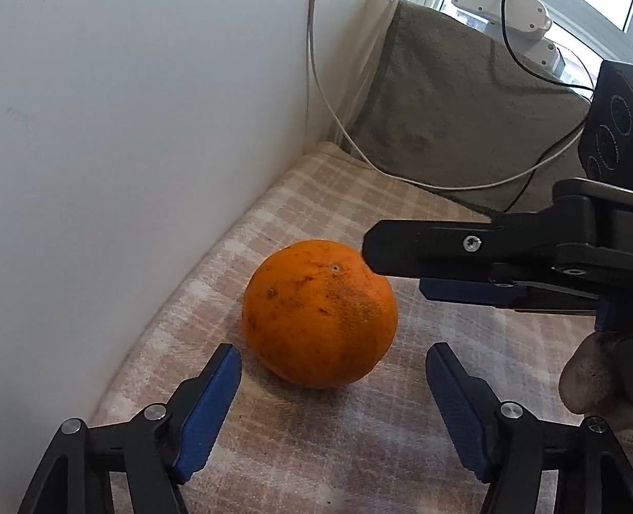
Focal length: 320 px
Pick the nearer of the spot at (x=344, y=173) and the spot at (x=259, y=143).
the spot at (x=259, y=143)
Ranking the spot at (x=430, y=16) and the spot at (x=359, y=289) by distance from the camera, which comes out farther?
the spot at (x=430, y=16)
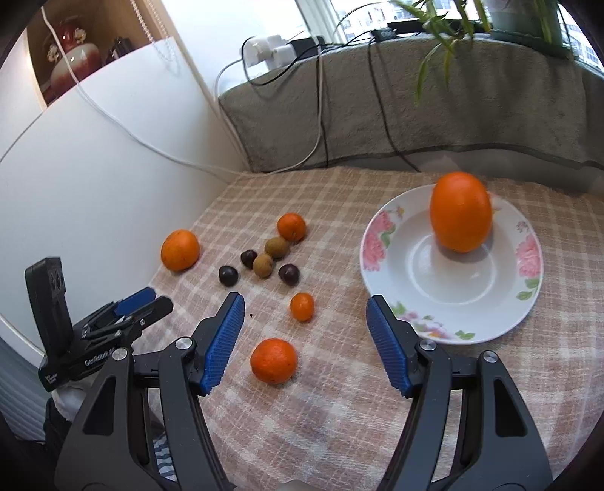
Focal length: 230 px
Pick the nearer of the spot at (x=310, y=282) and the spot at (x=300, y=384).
the spot at (x=300, y=384)
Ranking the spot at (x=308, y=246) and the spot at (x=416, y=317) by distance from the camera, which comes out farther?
the spot at (x=308, y=246)
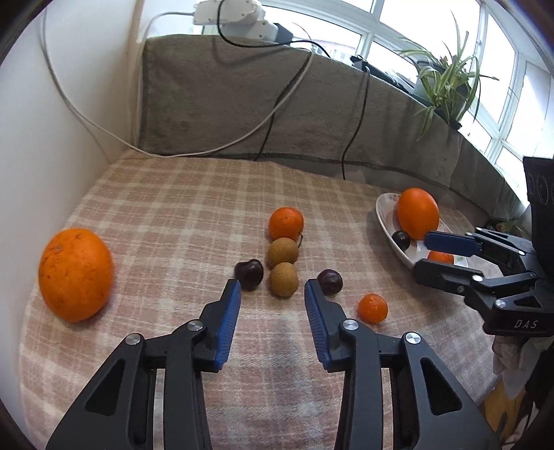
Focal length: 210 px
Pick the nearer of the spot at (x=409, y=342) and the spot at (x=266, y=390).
the spot at (x=409, y=342)
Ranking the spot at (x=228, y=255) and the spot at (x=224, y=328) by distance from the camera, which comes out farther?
the spot at (x=228, y=255)
